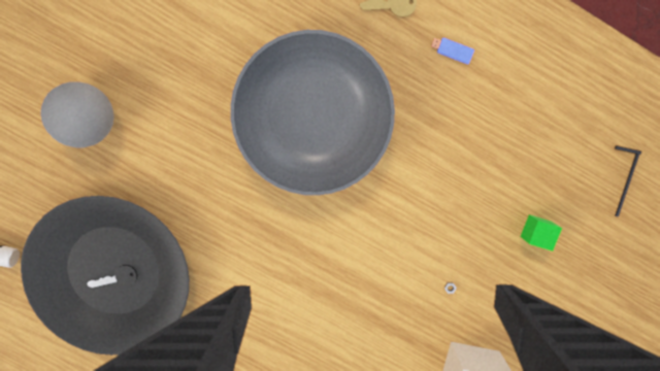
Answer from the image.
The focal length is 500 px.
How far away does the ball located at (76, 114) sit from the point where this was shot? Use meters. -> 0.412 m
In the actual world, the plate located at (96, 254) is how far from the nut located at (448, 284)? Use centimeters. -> 34.2 cm
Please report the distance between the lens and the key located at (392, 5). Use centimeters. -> 44.0 cm
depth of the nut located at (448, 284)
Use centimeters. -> 48.9 cm
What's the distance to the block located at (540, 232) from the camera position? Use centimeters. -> 45.8 cm
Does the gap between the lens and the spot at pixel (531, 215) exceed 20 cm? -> Yep
